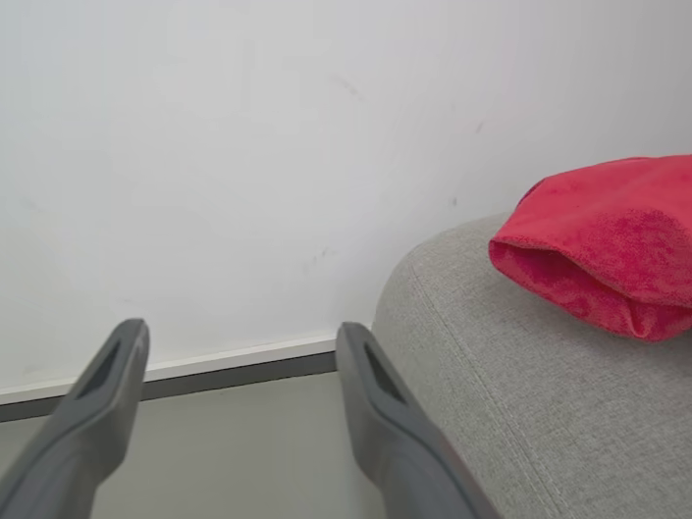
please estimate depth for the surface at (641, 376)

Roughly 25.1 centimeters.

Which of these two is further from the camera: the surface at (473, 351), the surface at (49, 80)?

The surface at (49, 80).

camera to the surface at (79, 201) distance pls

Roughly 58.9 centimeters.

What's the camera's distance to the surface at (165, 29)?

Roughly 52.9 centimeters.

